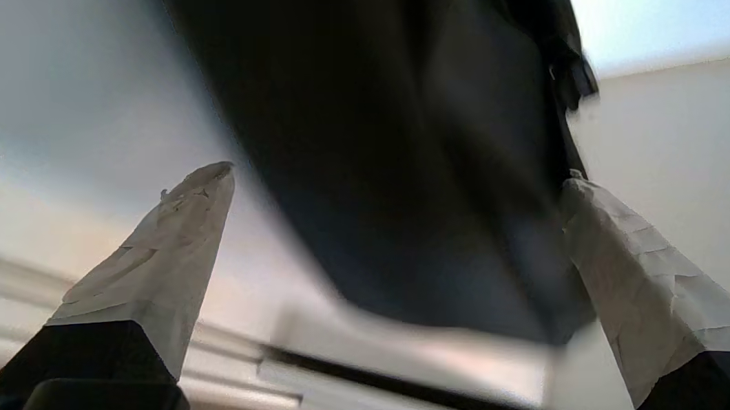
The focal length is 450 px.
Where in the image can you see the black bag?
[399,120]

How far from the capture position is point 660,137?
59.7 cm

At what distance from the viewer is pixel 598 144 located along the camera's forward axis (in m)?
0.643

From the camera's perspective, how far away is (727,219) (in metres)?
0.508

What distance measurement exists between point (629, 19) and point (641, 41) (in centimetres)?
4.6

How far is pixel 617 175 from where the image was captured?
607 millimetres

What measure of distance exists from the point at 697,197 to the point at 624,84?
21.5 cm

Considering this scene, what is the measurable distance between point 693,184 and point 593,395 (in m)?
0.281

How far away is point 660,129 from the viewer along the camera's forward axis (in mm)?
602

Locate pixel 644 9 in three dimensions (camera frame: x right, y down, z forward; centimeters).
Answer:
(35.2, -24.8, 56.5)

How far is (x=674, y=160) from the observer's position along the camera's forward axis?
0.572 metres

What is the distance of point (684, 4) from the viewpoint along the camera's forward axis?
549 mm

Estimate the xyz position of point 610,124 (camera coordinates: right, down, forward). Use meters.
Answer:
(0.354, -0.117, 0.648)

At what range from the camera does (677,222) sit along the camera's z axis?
537 millimetres
